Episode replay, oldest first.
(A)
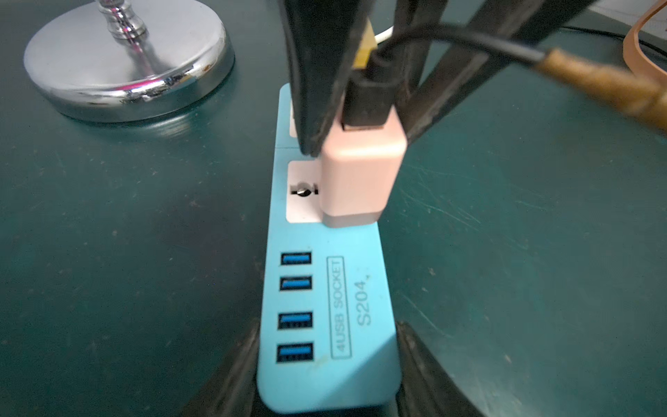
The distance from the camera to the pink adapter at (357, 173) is 7.4 centimetres.
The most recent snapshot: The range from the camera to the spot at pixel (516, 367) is 10.3 centimetres.
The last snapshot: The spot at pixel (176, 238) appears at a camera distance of 12.5 centimetres.
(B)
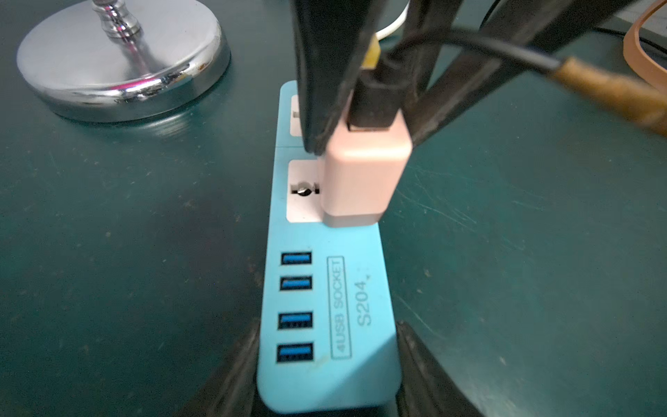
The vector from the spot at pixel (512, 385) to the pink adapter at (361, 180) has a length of 10.8 centimetres.
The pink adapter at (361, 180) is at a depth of 7.7 centimetres.
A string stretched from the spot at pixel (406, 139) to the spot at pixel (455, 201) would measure 9.3 centimetres.
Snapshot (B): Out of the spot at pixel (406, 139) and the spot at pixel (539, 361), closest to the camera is the spot at pixel (406, 139).
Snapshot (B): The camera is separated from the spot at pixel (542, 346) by 10.8 centimetres.
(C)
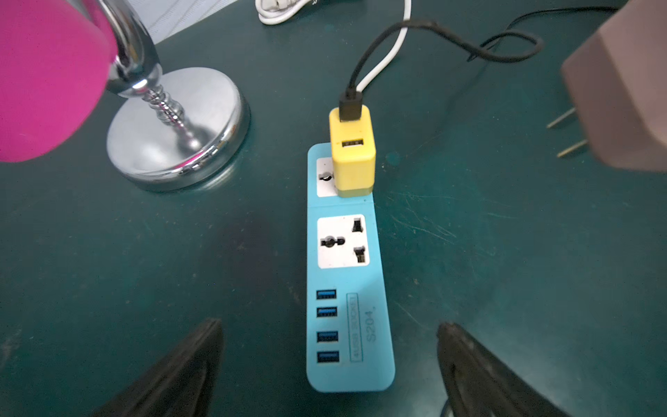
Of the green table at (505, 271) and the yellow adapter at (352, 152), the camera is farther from the green table.
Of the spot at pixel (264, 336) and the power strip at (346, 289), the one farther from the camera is the spot at pixel (264, 336).
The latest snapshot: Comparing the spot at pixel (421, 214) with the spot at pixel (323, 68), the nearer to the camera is the spot at pixel (421, 214).
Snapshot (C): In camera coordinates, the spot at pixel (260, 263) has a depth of 18.6 centimetres.
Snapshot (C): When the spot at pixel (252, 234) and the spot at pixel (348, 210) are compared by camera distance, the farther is the spot at pixel (252, 234).
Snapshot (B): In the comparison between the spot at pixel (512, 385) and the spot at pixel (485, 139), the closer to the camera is the spot at pixel (512, 385).
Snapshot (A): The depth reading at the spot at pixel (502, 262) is 12.7 centimetres.
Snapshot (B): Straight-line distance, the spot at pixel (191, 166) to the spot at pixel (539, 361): 20.7 centimetres.
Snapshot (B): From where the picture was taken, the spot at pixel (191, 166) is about 14.8 centimetres away.
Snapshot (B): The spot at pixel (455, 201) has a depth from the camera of 14.4 centimetres.
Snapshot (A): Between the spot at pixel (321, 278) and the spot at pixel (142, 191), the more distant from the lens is the spot at pixel (142, 191).
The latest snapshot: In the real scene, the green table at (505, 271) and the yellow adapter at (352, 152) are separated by 13.5 centimetres, point to point.
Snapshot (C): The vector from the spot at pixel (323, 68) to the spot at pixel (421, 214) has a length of 19.6 centimetres.
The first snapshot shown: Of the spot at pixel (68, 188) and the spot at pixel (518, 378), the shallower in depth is the spot at pixel (518, 378).
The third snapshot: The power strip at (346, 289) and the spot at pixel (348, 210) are 4.9 centimetres apart.
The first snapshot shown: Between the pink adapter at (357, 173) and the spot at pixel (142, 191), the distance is 13.7 centimetres.
